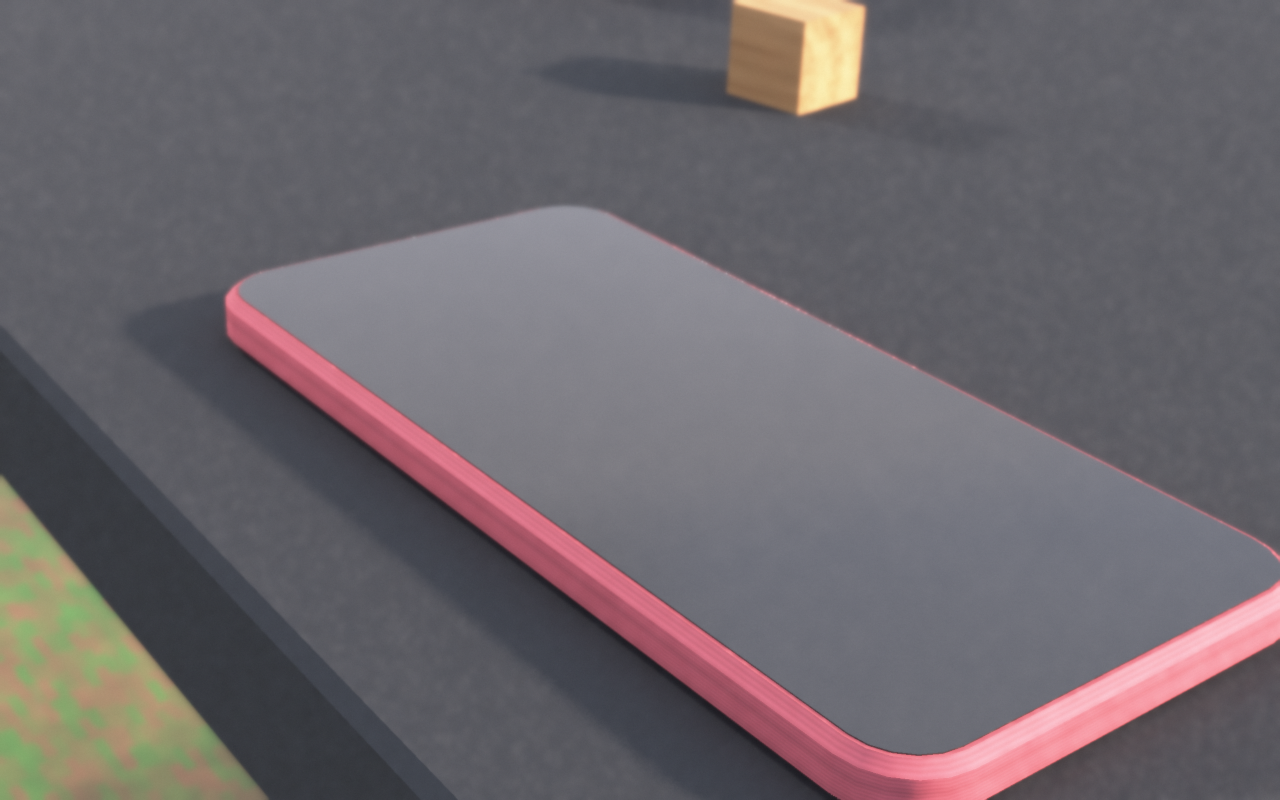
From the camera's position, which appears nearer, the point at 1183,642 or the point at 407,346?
the point at 1183,642

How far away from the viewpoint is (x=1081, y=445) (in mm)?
268

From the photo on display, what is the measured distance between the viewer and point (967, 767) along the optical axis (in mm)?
188

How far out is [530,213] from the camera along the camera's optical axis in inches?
12.60

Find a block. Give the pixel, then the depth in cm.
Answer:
(795, 52), 40.0 cm

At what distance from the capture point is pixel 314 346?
0.879ft

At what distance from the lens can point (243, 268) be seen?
0.314 metres

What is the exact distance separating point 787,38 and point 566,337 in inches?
5.89

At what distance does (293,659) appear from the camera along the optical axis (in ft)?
0.704

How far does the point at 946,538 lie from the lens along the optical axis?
0.743 ft

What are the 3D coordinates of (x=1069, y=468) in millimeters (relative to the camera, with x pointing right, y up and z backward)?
(57, -9, -244)

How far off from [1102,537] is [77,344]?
15.7cm

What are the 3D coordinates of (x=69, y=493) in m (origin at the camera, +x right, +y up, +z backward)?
(-0.084, -0.014, -0.273)

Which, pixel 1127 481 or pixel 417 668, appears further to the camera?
pixel 1127 481

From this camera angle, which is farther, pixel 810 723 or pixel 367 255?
pixel 367 255

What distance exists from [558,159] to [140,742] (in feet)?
3.456

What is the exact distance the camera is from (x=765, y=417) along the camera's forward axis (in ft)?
0.832

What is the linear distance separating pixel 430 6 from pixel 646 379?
0.238 metres
